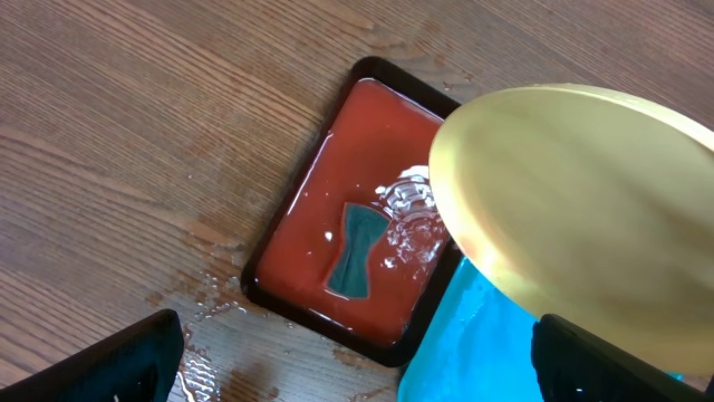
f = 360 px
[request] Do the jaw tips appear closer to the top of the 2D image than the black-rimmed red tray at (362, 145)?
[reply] No
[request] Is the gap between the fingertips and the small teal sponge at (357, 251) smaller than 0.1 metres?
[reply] No
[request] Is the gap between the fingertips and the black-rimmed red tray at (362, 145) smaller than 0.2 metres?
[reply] No
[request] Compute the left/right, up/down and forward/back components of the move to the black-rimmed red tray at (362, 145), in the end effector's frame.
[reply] 0.003 metres right, 0.047 metres down, 0.311 metres forward
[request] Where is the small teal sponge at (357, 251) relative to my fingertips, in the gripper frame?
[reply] 0.001 metres left, 0.147 metres down, 0.255 metres forward
